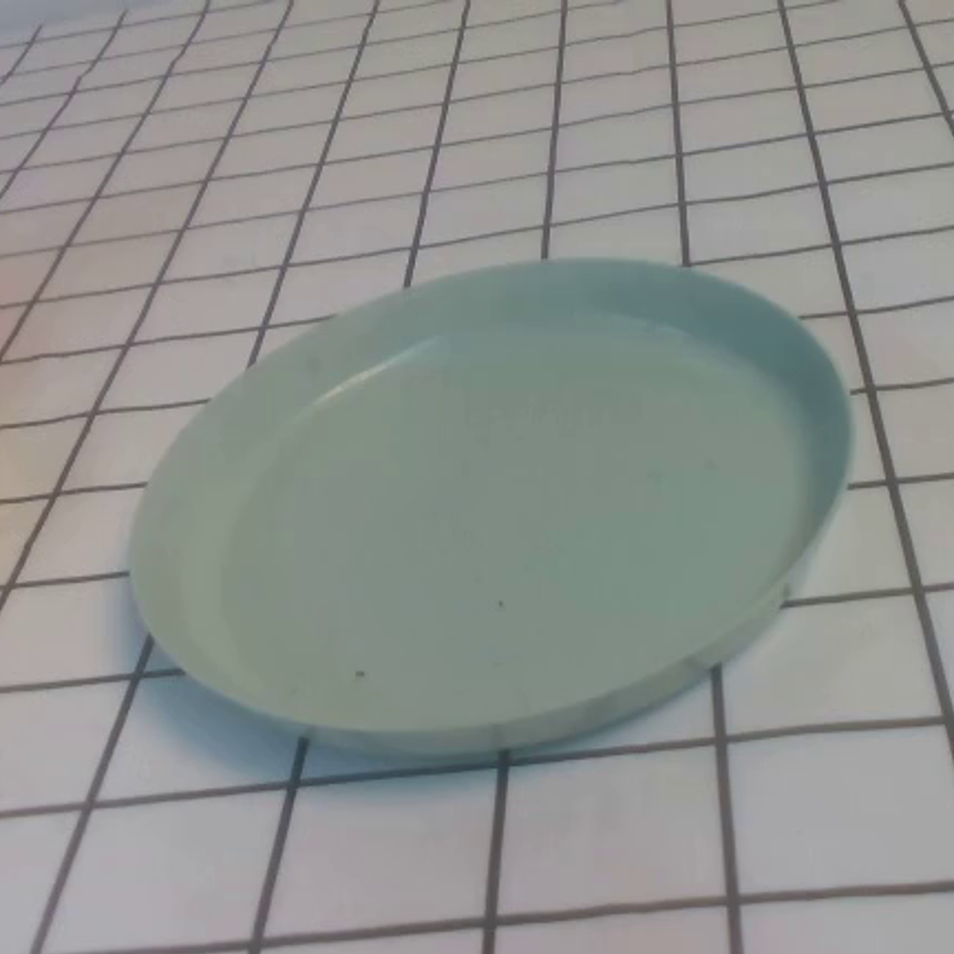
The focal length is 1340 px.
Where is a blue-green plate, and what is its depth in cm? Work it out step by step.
Position in the image: (515, 495)
Opposite edges: (133, 582), (850, 439)
Span in pixels = sqrt((850 - 133)**2 + (582 - 439)**2) = 731 px
True span ~ 19.5 cm
Depth = focal length * true span / span in pixels = 1340 * 19.5 / 731 = 35.7 cm
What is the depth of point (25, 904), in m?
0.309
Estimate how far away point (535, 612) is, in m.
0.348
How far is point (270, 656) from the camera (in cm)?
34.8
